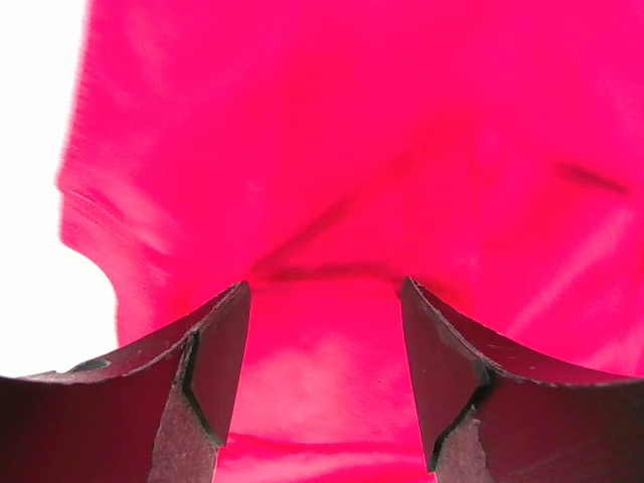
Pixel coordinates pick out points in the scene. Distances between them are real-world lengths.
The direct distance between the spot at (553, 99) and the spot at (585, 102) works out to 1.1 cm.
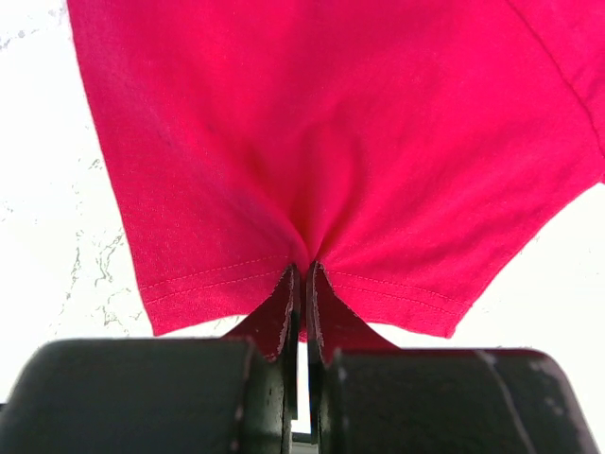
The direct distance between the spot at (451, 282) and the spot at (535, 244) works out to 4.5 cm.
